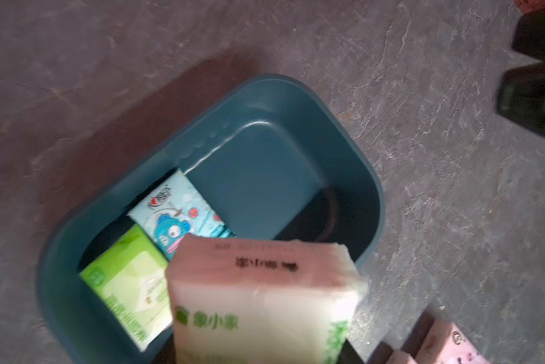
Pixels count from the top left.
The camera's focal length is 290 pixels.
If a printed copy of the photo were rotated by 180 degrees once, where would the blue pack at (173, 212) be, left or right?
right
If x were measured rightward from the left edge, which of the pink case at (450, 360) and the image centre would have the higher x, the object or the centre?
the object
